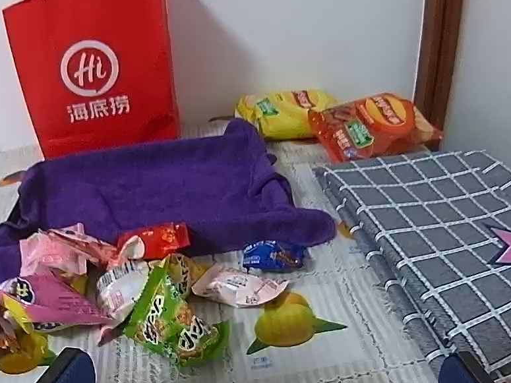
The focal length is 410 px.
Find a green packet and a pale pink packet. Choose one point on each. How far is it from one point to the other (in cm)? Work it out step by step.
Green packet: pixel (161, 324), depth ≈ 29.1 cm
Pale pink packet: pixel (227, 285), depth ≈ 35.1 cm
Offset across the image ≈ 4.9 cm
Depth offset = 35.1 - 29.1 = 6.0 cm
Straight-line distance = sqrt(offset across the image^2 + depth offset^2) = sqrt(4.9^2 + 6.0^2) = 7.7 cm
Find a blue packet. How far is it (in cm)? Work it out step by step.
Position in the image: (271, 255)
Edges: (242, 253), (304, 258)
Apparent size = sqrt((304 - 242)^2 + (258 - 253)^2) = 62 px
Physical size ≈ 6.0 cm
Depth = focal length * physical size / apparent size = 410 * 6.0 / 62 = 39.7 cm
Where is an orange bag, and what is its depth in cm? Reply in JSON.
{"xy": [382, 124], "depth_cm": 55.9}
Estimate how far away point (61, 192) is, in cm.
50.7
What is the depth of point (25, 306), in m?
0.277
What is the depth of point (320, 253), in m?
0.412
